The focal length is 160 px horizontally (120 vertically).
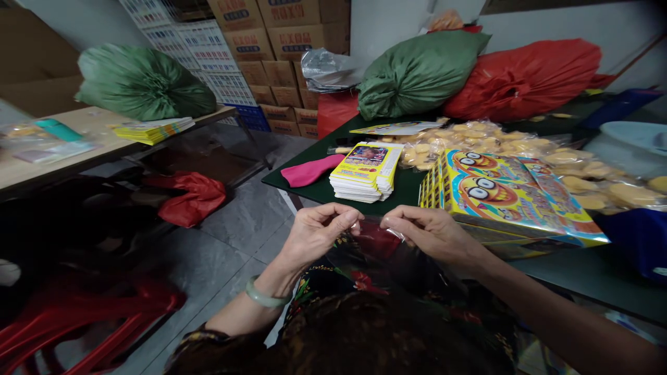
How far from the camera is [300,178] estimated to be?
1.523 feet

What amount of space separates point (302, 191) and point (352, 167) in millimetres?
163

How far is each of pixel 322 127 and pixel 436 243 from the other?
5.154ft

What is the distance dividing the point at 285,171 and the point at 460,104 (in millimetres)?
788

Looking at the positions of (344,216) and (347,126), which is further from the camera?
(347,126)

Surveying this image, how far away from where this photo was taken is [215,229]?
126.4 cm

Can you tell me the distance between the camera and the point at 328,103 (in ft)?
4.391

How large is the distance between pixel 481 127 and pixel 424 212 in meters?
0.642

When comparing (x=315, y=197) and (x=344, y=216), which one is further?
(x=315, y=197)

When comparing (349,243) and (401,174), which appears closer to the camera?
(401,174)

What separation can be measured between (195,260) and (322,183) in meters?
1.305

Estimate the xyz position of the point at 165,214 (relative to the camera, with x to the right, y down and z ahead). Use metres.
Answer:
(-1.209, 0.282, 1.192)

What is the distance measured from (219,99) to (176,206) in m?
1.981

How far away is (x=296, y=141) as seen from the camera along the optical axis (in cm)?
186.7

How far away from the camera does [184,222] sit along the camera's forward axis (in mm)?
1184

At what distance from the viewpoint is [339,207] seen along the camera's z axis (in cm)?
20.0

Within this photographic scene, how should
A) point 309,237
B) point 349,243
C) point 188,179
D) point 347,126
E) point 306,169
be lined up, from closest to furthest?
point 309,237
point 306,169
point 349,243
point 347,126
point 188,179

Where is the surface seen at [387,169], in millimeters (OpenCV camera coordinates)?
(129, -50, 385)

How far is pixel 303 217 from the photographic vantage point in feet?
0.626

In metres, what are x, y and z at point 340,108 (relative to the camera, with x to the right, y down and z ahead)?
(0.068, -0.805, 1.296)

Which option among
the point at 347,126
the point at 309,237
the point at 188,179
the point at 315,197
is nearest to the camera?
the point at 309,237

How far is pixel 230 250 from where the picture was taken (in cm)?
112.5

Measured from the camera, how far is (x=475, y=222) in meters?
0.224
